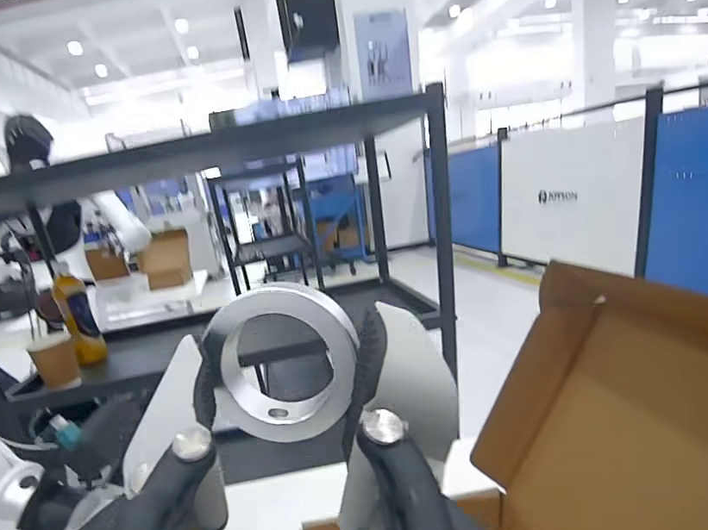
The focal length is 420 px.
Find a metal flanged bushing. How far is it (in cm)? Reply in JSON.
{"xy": [302, 302], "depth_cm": 12.2}
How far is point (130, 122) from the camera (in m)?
5.33
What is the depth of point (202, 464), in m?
0.08
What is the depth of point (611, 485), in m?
0.29
